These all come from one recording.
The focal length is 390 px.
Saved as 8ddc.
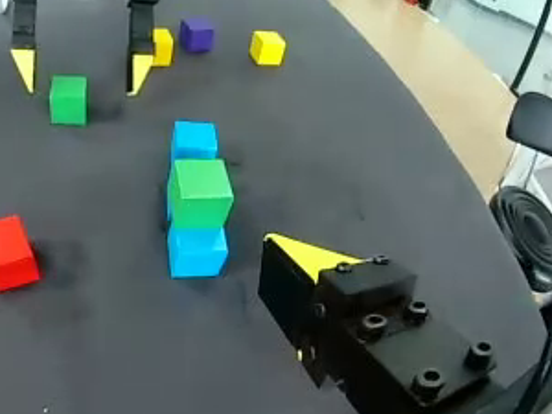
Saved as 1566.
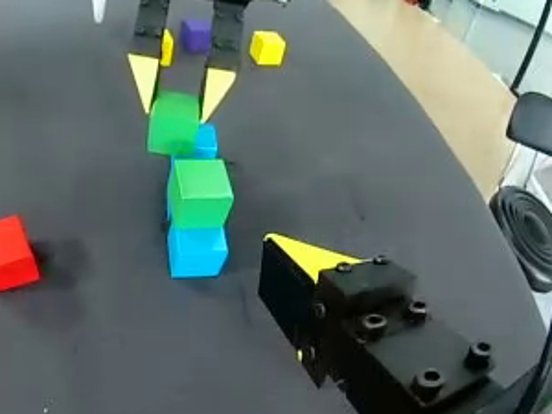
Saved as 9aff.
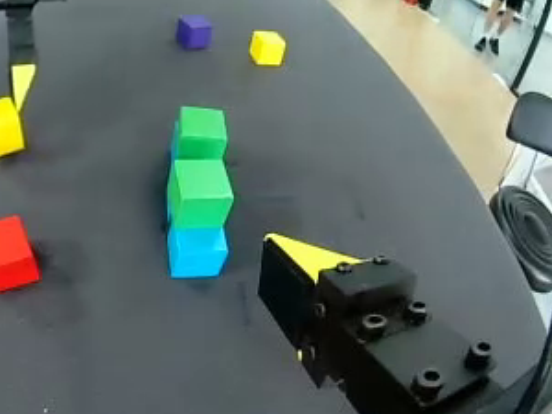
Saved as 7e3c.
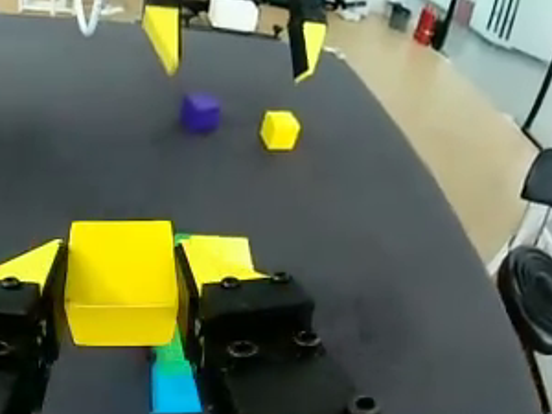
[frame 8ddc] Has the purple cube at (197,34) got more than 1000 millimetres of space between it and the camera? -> No
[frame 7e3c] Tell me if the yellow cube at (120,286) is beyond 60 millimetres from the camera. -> Yes
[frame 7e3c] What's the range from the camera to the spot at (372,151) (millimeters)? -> 476
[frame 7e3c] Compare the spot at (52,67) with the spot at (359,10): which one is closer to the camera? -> spot at (52,67)
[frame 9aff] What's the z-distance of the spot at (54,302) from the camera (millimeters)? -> 194
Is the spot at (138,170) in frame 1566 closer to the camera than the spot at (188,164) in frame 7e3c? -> Yes
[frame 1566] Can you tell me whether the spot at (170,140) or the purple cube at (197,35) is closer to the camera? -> spot at (170,140)
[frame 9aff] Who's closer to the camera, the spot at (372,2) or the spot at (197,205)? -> spot at (197,205)
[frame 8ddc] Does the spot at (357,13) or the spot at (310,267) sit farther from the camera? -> spot at (357,13)
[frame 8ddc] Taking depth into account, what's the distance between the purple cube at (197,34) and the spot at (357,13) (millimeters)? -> 3142
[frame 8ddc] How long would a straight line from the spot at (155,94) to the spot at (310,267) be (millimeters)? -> 301
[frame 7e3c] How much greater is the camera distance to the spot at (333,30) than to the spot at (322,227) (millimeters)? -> 2991
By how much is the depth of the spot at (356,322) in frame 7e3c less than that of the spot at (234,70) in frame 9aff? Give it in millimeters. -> 117
